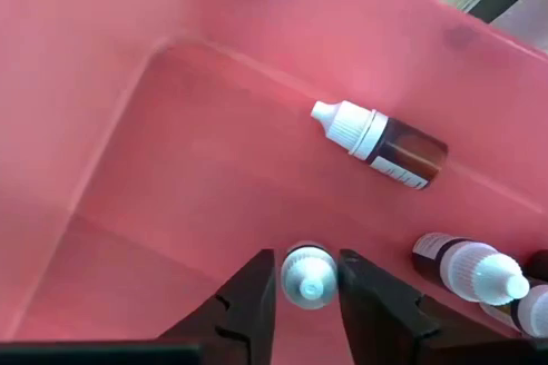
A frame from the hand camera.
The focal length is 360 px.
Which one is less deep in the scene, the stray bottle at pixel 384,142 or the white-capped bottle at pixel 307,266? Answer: The white-capped bottle.
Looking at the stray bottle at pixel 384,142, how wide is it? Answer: 1.7 cm.
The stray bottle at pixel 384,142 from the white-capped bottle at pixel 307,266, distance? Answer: 5.3 cm.
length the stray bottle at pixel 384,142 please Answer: 4.9 cm.
